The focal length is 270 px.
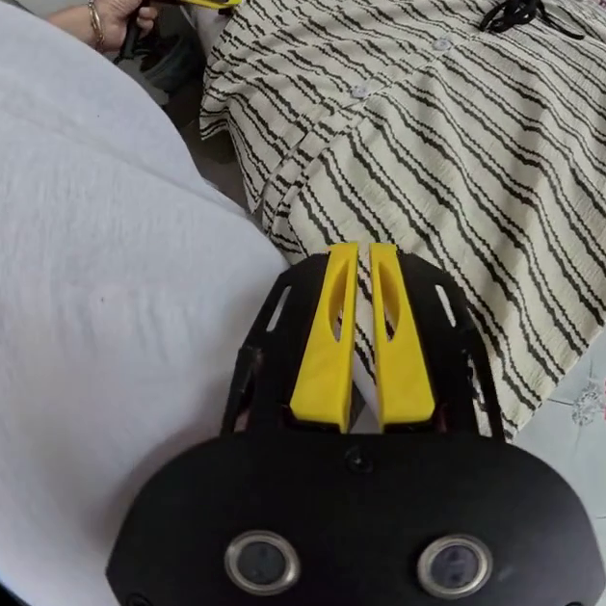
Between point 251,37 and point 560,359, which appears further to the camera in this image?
point 251,37

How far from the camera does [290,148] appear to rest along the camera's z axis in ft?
0.900

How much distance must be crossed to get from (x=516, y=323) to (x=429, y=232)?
0.120 metres

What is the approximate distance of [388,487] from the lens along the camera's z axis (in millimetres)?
45

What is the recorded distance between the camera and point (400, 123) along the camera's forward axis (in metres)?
0.229

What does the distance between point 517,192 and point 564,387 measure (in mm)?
205

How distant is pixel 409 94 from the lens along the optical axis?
0.737 feet

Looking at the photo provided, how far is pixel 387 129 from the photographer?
23.3 centimetres

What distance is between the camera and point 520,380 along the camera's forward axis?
199 mm

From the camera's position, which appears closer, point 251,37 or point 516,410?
point 516,410

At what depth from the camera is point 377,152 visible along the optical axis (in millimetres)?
237

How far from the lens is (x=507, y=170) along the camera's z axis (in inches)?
7.58

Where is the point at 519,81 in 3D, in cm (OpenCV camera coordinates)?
(23.6, -24.0, 16.6)

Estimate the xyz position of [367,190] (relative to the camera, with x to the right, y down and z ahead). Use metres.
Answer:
(0.061, -0.108, 0.240)

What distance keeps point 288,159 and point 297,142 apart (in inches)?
0.88

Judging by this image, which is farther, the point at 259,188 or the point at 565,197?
the point at 259,188

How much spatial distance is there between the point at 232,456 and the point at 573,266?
30.3 cm

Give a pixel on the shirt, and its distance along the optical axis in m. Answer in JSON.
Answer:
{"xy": [485, 118], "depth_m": 0.196}
